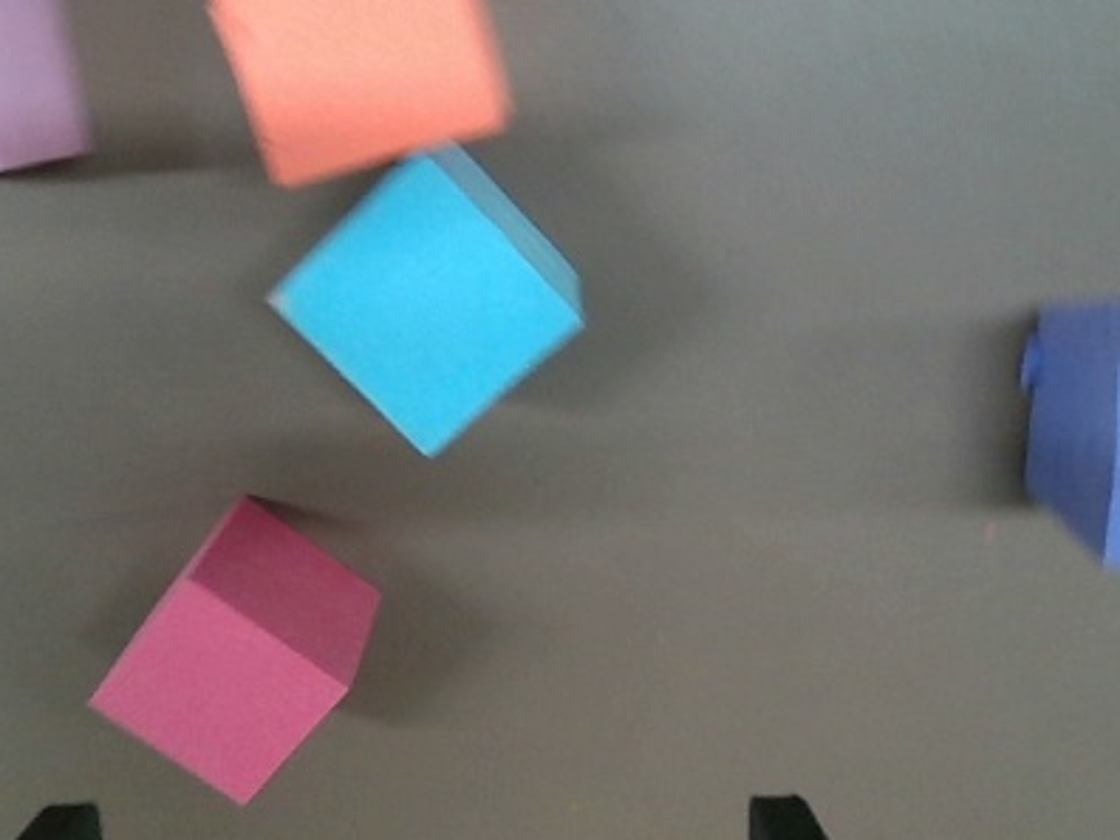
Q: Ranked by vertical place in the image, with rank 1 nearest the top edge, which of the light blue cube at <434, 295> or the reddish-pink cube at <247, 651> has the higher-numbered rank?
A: the reddish-pink cube
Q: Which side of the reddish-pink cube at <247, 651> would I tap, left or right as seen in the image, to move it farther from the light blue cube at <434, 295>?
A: right
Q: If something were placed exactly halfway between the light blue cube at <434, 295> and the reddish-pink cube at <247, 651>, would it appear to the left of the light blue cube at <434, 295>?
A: yes
